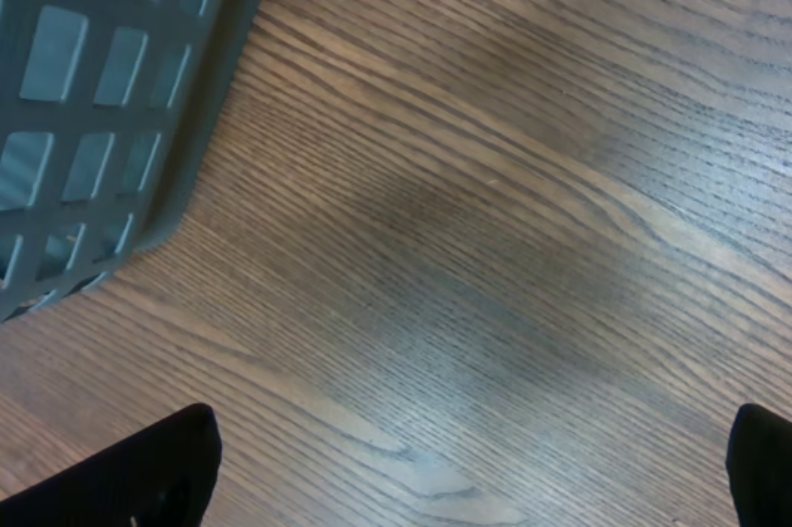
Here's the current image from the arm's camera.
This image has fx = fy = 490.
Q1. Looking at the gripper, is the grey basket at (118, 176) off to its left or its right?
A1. Confirmed: left.

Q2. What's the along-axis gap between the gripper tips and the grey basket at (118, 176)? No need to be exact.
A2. That'd be 10 centimeters.

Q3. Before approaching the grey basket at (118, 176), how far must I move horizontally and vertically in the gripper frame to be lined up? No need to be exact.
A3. Move 13 centimeters to the left and 2 centimeters up.

